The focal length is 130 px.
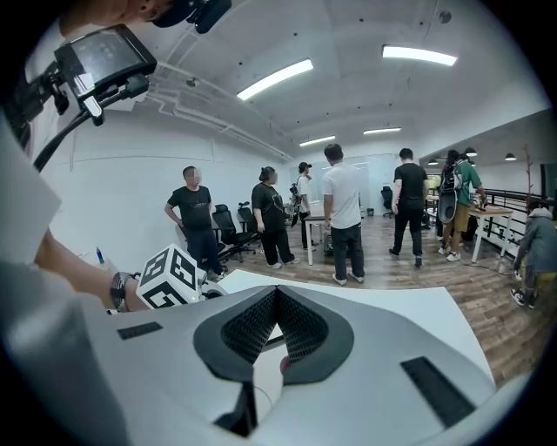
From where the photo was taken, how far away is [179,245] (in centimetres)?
204.9

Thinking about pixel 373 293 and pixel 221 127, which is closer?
pixel 373 293

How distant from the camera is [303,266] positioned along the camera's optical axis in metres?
2.006

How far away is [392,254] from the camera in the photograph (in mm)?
1773

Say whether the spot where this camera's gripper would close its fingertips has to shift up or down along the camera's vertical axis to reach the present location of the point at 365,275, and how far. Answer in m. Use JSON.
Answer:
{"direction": "down", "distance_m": 0.647}

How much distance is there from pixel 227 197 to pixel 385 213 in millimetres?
5428

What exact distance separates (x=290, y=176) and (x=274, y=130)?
2062 mm

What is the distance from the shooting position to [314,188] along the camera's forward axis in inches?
211.13

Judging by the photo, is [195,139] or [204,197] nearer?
[204,197]

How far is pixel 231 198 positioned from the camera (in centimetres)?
316.3

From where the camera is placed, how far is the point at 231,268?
2255mm

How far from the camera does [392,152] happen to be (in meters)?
3.732

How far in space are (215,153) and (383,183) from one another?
572.0 cm

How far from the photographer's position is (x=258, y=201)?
1713mm

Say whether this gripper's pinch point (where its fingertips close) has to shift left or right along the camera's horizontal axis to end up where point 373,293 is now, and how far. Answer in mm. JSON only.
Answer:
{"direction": "right", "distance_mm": 329}

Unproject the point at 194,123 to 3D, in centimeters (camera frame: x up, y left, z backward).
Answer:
(216.5, 180.7, -216.6)

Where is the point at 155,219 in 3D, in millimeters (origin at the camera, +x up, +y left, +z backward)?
(65, 2003, -1695)

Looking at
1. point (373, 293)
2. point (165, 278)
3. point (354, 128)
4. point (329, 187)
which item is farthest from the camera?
point (354, 128)

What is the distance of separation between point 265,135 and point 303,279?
463.5cm

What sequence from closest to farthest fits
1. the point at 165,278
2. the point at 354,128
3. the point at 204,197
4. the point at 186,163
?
the point at 165,278 → the point at 204,197 → the point at 186,163 → the point at 354,128

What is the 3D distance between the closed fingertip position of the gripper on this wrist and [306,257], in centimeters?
231.4

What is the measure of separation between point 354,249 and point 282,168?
5.055m

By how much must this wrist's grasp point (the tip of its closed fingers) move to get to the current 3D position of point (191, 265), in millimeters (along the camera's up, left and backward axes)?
(-18, 139, -86)

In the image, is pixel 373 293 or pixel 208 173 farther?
pixel 208 173

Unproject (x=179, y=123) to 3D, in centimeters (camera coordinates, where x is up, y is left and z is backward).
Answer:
(200.0, 196.5, -189.0)

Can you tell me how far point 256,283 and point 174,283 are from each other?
449 millimetres

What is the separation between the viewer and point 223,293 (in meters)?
0.257
